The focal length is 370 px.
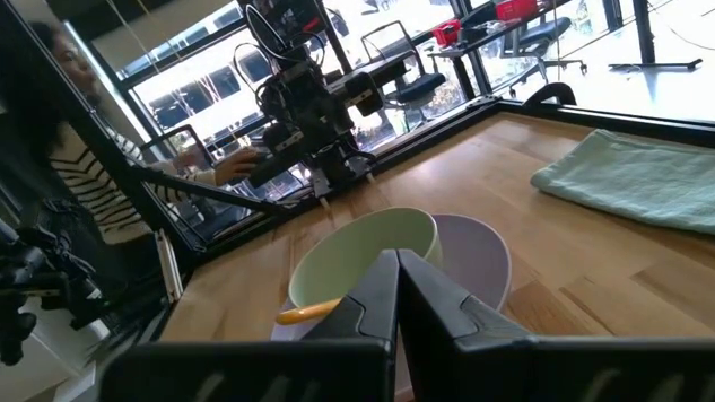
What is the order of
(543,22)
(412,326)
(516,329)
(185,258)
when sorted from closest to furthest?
1. (516,329)
2. (412,326)
3. (185,258)
4. (543,22)

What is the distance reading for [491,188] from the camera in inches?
20.62

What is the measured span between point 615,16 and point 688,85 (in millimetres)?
1422

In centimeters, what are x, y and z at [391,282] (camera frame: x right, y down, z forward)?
(0.7, 1.8, 8.1)

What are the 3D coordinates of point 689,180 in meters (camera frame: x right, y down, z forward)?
(0.326, -0.021, 0.354)

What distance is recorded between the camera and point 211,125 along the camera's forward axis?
3.342m

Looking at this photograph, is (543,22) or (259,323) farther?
(543,22)

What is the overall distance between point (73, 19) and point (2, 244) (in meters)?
3.083

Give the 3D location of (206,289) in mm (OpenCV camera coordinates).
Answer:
(-273, 160, 663)

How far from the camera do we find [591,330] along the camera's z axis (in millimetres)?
277

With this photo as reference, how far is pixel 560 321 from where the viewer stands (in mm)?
295

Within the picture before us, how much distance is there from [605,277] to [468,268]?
12.1 centimetres

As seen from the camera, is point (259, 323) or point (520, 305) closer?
point (520, 305)

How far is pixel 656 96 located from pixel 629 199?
3.060m

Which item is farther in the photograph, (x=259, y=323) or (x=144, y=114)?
(x=144, y=114)

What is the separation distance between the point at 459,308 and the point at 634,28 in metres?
4.317

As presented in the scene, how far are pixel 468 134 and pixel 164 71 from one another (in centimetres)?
322.4

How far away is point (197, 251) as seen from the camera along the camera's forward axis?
30.40 inches

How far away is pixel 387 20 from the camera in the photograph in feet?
11.382

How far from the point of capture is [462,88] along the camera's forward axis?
10.442 ft

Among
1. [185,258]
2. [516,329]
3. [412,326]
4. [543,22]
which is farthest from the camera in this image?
[543,22]

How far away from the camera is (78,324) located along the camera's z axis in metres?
0.766

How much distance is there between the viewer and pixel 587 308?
29.4cm
